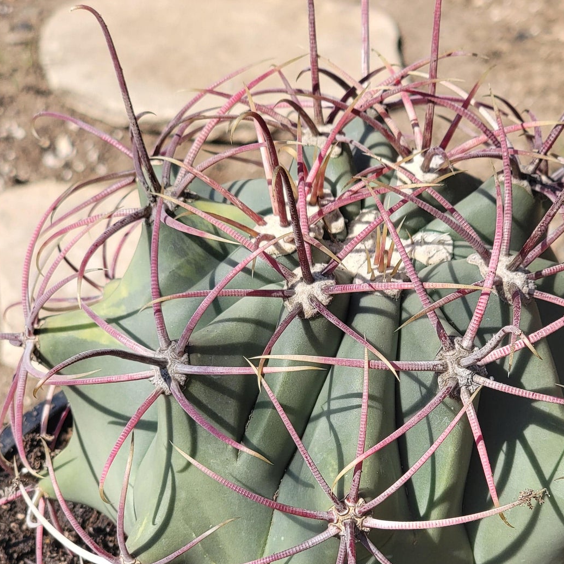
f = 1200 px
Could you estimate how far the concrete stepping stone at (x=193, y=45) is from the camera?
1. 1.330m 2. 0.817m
2
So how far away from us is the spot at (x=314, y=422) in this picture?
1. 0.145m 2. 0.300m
2
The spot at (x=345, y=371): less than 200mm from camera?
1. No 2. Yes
1
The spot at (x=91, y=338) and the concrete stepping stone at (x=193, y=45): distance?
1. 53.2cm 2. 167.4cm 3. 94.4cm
1
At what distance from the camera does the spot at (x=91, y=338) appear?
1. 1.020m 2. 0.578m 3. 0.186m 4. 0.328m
4
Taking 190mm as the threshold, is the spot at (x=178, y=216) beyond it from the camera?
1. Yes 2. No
1
